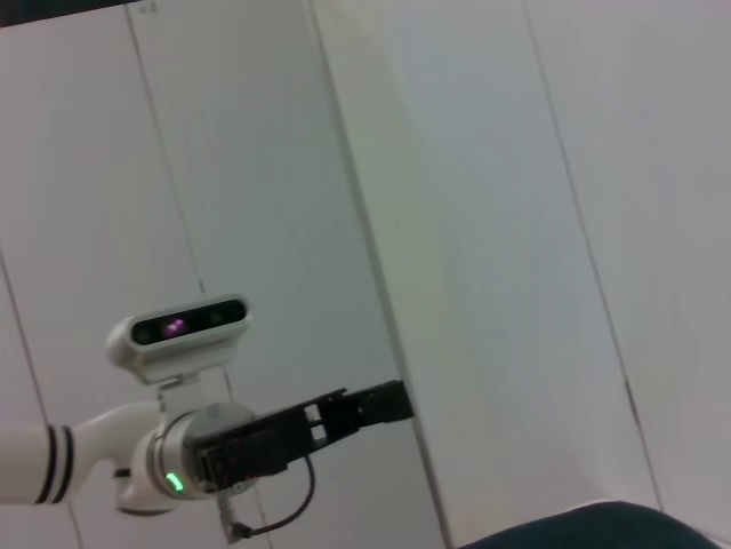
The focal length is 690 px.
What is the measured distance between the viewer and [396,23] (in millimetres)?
953

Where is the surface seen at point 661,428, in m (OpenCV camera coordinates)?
(0.269, 0.141, 0.651)

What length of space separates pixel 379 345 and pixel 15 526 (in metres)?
0.81

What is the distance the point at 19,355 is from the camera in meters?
1.35

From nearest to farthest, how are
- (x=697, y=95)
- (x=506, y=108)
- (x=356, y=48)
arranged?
(x=697, y=95) < (x=506, y=108) < (x=356, y=48)

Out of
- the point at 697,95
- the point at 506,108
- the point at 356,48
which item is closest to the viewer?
the point at 697,95

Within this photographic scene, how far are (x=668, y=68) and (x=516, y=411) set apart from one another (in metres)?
0.53

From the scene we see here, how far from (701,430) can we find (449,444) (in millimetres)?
654

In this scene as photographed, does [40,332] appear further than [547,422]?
Yes

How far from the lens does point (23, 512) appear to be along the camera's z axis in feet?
4.54

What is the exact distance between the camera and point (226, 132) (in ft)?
4.64

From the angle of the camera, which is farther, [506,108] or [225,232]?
[225,232]

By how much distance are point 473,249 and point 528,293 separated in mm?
126

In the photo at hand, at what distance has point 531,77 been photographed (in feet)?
2.25

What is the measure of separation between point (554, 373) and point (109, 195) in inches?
38.12

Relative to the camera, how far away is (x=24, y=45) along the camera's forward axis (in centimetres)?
136.0

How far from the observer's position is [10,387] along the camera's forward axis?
1.35 meters

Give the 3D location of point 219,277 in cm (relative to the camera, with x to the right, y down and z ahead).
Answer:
(-31.5, 0.1, 142.0)

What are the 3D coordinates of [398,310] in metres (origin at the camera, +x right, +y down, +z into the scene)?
(0.047, 0.063, 1.291)

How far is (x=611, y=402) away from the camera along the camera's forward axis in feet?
2.35

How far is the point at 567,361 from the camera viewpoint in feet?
2.53

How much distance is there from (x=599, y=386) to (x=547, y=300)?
0.11 metres
